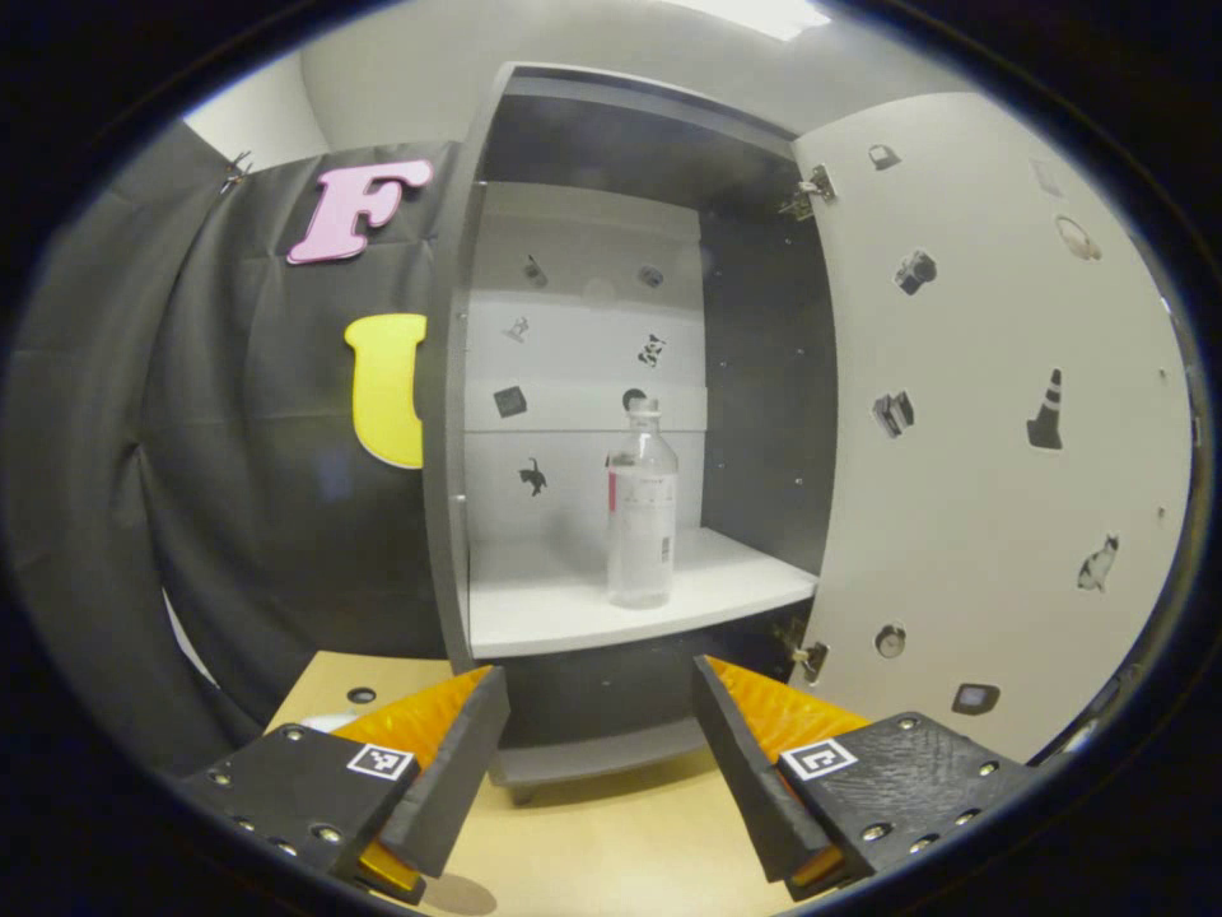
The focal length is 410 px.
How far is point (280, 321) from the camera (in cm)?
55.9
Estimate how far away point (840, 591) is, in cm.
34.7
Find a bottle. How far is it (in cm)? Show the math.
Position in the image: (643, 466)
Opposite edges: (609, 503), (675, 503)
Size in pixels = 675 - 609 = 66 px
True size ≈ 5.9 cm
Depth = focal length * true size / size in pixels = 410 * 5.9 / 66 = 36.7 cm
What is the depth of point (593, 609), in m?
0.360
